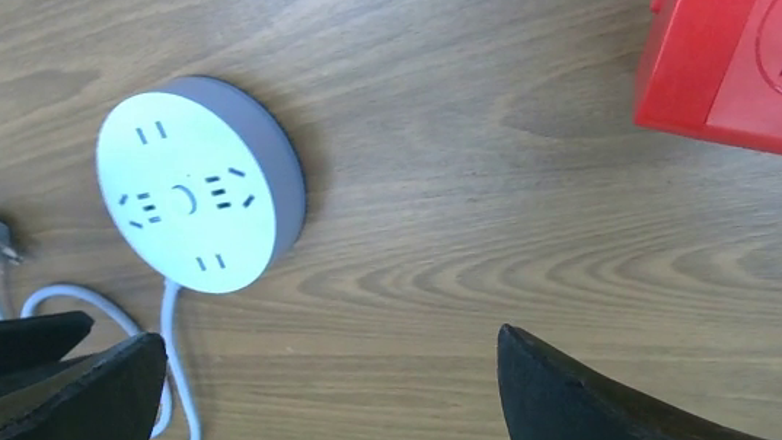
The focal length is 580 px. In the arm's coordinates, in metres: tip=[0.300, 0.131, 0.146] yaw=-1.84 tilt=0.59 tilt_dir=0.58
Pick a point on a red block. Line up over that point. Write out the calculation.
Red block: at (727, 63)
Where the gripper would land: (460, 194)
Error right in the image ≈ 0.076 m
Error up in the image ≈ 0.066 m
Image right, in the arm's axes = (cos(yaw), sin(yaw)) = (cos(-1.84), sin(-1.84)) = (-0.266, -0.964)
Image up, in the arm's axes = (-sin(yaw), cos(yaw)) = (0.964, -0.266)
Move = error right × image right + error up × image up = 0.076 × (-0.266, -0.964) + 0.066 × (0.964, -0.266) = (0.043, -0.091) m
Goal = tip + move = (0.300, 0.131) + (0.043, -0.091) = (0.343, 0.040) m
Length of the move = √(0.043² + (-0.091)²) = 0.101 m
Lined up to begin with (within 0.02 m)? 0.101 ≥ 0.02, so no
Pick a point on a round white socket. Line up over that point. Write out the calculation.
Round white socket: at (198, 169)
Where the gripper would land: (460, 194)
Error right in the image ≈ -0.108 m
Error up in the image ≈ 0.007 m
Image right, in the arm's axes = (cos(yaw), sin(yaw)) = (cos(-1.84), sin(-1.84)) = (-0.266, -0.964)
Image up, in the arm's axes = (-sin(yaw), cos(yaw)) = (0.964, -0.266)
Move = error right × image right + error up × image up = -0.108 × (-0.266, -0.964) + 0.007 × (0.964, -0.266) = (0.035, 0.102) m
Goal = tip + move = (0.300, 0.131) + (0.035, 0.102) = (0.335, 0.233) m
Length of the move = √(0.035² + 0.102²) = 0.108 m
Lined up to begin with (within 0.02 m)? 0.108 ≥ 0.02, so no
